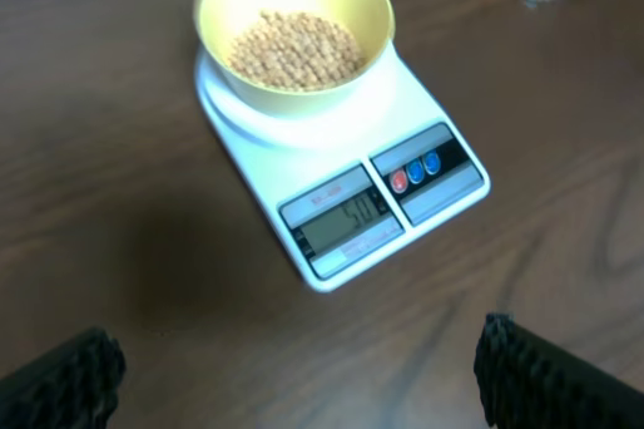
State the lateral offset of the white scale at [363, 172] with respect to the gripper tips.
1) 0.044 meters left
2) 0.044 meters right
2) 0.044 meters right
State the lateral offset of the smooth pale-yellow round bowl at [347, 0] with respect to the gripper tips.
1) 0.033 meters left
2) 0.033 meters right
2) 0.033 meters right
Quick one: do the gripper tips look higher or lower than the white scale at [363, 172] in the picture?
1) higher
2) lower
2) lower
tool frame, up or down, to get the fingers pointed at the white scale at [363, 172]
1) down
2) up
1) down
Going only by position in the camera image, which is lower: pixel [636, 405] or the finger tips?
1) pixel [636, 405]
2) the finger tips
1) pixel [636, 405]
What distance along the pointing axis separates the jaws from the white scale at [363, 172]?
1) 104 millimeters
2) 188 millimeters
2) 188 millimeters
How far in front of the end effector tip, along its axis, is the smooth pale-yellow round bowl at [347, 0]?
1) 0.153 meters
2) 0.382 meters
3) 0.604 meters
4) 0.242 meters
4) 0.242 meters
